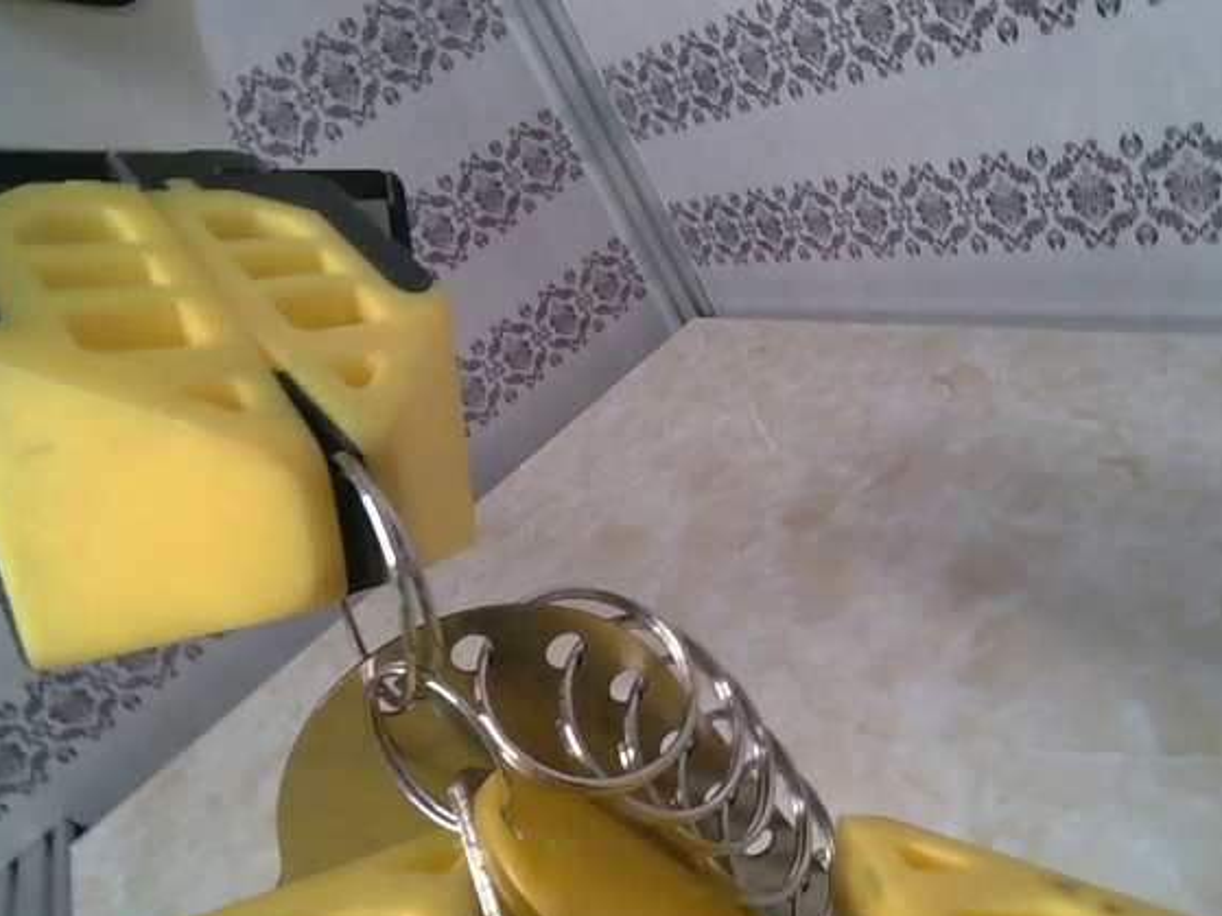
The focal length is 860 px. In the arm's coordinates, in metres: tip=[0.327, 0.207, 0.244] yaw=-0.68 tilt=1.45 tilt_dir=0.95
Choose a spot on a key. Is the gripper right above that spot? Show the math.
Key: pixel (613, 875)
Going straight down, the gripper lands at: (684, 858)
Offset right in the image ~ -0.004 m
Offset up in the image ~ -0.006 m
Image right, in the arm's axes = (cos(yaw), sin(yaw)) = (cos(-0.68), sin(-0.68)) = (0.778, -0.629)
Image up, in the arm's axes = (-sin(yaw), cos(yaw)) = (0.629, 0.778)
Move = offset right * image right + offset up * image up = -0.004 * (0.778, -0.629) + (-0.006) * (0.629, 0.778) = (-0.007, -0.002) m
New position = tip + move = (0.327, 0.207) + (-0.007, -0.002) = (0.320, 0.205) m
Length of the move = sqrt((-0.007)**2 + (-0.002)**2) = 0.007 m
Lined up (within 0.02 m)? 0.007 < 0.02, so yes
